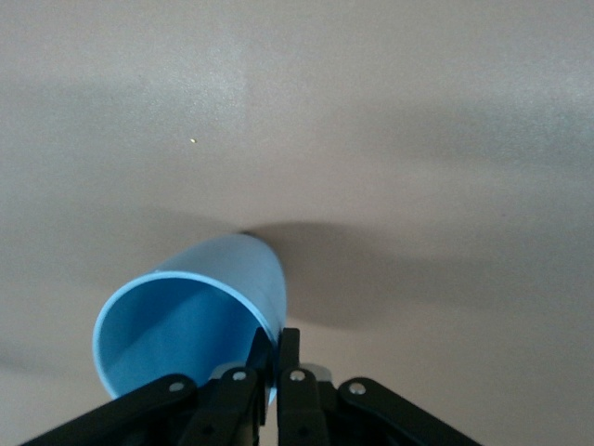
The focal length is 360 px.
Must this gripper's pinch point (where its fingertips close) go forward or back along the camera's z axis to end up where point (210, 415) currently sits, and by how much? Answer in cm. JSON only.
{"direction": "back", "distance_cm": 7.2}

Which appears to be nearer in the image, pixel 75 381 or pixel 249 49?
pixel 249 49

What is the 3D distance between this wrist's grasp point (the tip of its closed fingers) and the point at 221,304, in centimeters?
8.4

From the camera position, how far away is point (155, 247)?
10.27 inches

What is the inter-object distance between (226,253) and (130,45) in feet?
0.48

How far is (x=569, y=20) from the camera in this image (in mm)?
183

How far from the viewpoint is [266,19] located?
204mm

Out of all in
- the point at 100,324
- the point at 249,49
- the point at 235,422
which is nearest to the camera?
the point at 235,422

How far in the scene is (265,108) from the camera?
0.719 ft

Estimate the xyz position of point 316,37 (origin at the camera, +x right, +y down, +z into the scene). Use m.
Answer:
(0.009, -0.107, 0.203)

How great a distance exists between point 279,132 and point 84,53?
0.440 feet

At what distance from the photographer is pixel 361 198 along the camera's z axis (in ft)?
0.74

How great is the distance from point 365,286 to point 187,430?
0.569 ft

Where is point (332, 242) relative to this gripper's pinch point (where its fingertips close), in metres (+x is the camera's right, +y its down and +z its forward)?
(0.032, -0.052, 0.074)

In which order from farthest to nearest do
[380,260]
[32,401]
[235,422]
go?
[32,401] → [380,260] → [235,422]

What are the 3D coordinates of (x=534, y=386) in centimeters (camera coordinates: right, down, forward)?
(16.3, 11.1, 24.8)

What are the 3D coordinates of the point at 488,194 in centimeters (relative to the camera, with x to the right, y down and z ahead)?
(11.3, -1.9, 21.5)

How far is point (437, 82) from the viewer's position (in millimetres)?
201

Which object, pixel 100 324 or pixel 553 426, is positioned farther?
pixel 553 426

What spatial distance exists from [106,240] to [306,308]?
0.16 m

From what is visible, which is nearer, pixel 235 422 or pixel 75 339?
pixel 235 422

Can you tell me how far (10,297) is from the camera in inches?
11.68

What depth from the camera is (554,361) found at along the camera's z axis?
0.790 ft

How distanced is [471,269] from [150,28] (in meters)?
0.25

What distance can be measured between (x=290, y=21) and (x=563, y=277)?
0.742 ft

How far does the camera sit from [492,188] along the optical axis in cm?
21.3

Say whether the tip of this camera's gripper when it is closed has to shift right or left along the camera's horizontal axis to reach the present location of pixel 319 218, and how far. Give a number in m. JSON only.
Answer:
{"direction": "right", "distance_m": 0.023}
